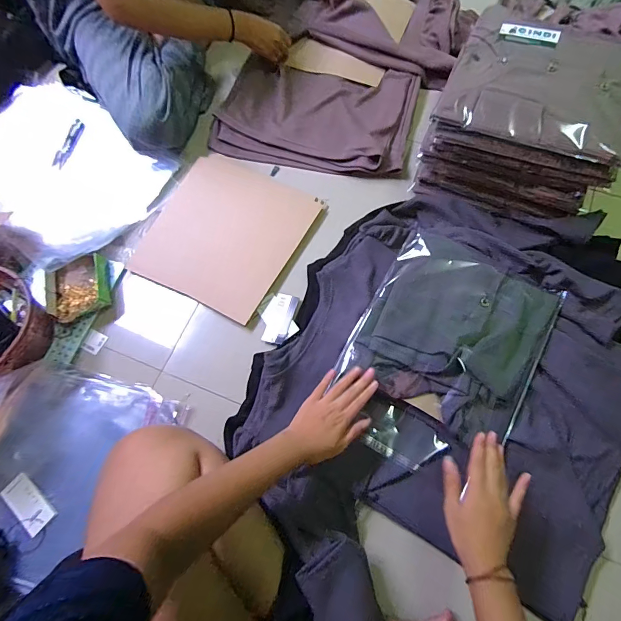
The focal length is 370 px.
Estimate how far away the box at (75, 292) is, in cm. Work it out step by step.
Opposite edges: (79, 258), (79, 318)
Real span ≈ 10.4 cm
Span in the image = 318 - 258 = 60 px
Depth = focal length × real span / span in the image = 370 × 10.4 / 60 = 64.1 cm
